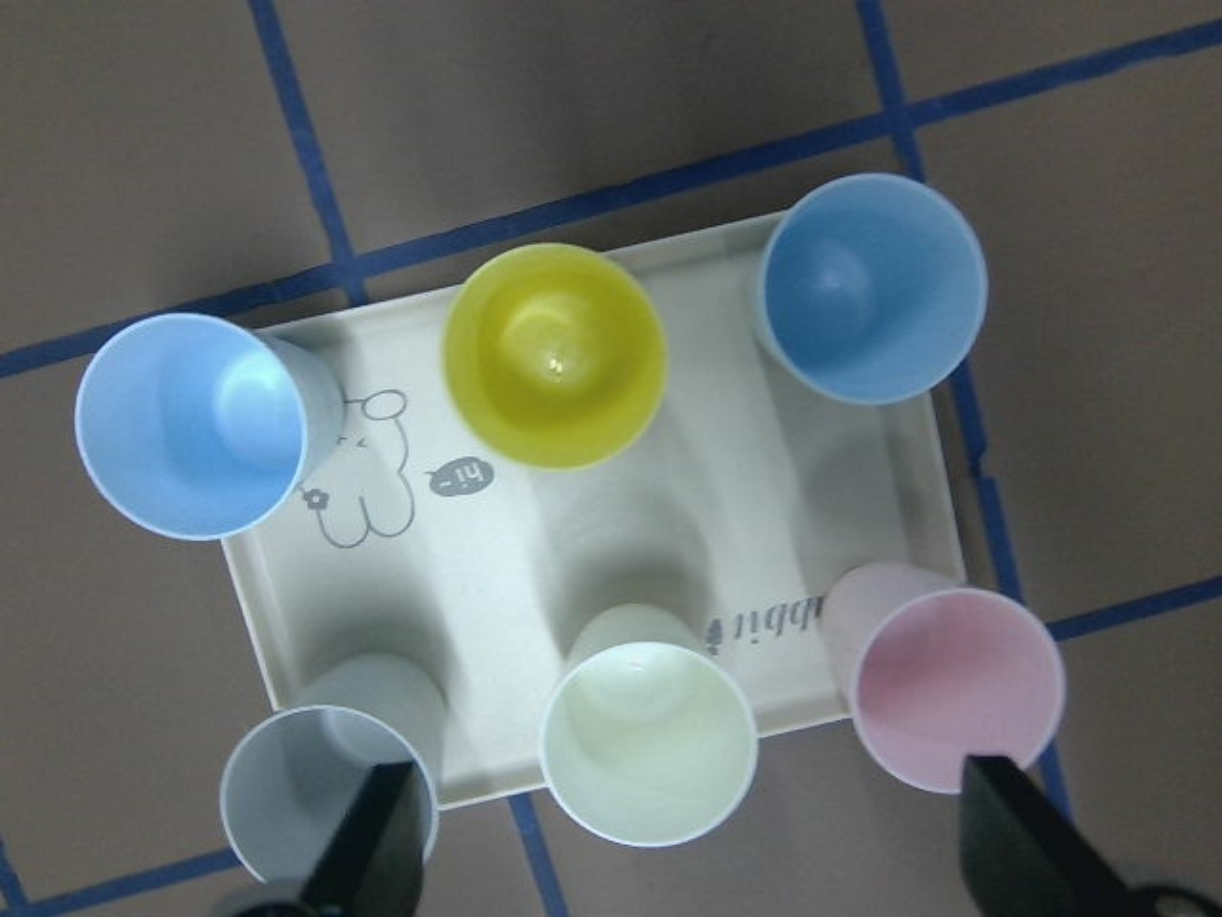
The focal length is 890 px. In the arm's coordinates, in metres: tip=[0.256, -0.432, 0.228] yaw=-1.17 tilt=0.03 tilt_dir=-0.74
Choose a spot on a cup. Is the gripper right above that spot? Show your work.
Cup: at (205, 415)
Spot straight below the gripper: (633, 541)
Offset right in the image ≈ -0.170 m
Offset up in the image ≈ 0.061 m
Image right, in the arm's axes = (cos(yaw), sin(yaw)) = (cos(-1.17), sin(-1.17)) = (0.390, -0.921)
Image up, in the arm's axes = (-sin(yaw), cos(yaw)) = (0.921, 0.390)
Move = offset right × image right + offset up × image up = -0.170 × (0.390, -0.921) + 0.061 × (0.921, 0.390) = (-0.010, 0.180) m
Target = tip + move = (0.256, -0.432) + (-0.010, 0.180) = (0.246, -0.252) m
Distance to move = √((-0.010)² + 0.180²) = 0.180 m
Lined up (within 0.02 m)? 0.180 ≥ 0.02, so no
